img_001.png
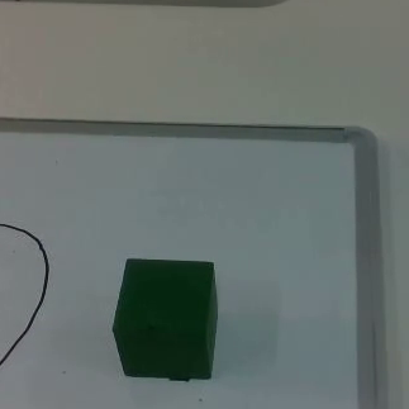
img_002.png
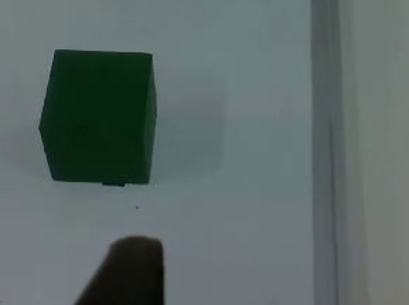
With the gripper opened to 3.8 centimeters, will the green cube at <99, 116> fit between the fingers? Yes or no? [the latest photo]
no
